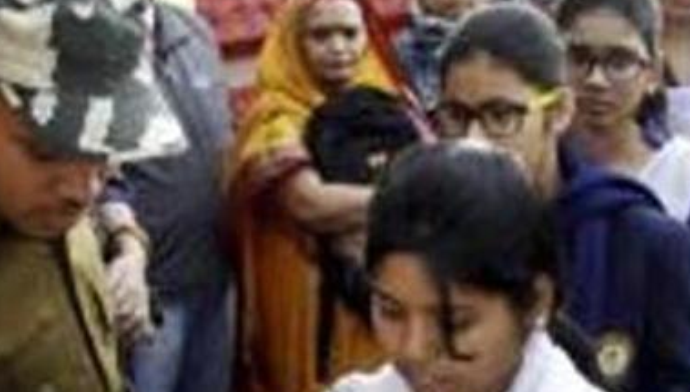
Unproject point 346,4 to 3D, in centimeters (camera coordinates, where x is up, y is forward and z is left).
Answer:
(42, 492, 0)

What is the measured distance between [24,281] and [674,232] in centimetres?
125

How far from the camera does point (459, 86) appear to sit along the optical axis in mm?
3359

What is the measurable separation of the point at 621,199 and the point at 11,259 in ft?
3.88

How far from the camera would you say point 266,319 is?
4936mm

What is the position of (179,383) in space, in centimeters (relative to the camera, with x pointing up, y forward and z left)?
(-44, 527, 39)

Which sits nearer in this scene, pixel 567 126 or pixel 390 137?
pixel 567 126

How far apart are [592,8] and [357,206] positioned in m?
0.94

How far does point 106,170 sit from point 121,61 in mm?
192

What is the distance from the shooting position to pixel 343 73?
4.89 meters

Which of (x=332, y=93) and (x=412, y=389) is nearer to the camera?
(x=412, y=389)

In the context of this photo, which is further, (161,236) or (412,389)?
(161,236)

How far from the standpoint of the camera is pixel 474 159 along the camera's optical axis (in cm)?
230

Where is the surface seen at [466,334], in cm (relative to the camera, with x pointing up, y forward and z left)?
(-14, 231, -13)

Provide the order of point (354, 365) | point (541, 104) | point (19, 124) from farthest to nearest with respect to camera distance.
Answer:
point (354, 365)
point (541, 104)
point (19, 124)

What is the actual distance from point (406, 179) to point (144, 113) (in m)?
0.29

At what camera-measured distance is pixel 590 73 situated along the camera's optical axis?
381 centimetres

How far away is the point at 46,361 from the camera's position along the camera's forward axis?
96.5 inches

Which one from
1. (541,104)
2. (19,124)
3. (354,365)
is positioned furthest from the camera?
(354,365)

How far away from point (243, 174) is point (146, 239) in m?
0.33

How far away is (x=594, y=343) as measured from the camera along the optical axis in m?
3.27

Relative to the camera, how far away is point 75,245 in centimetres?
266

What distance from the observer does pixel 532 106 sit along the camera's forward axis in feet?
10.8
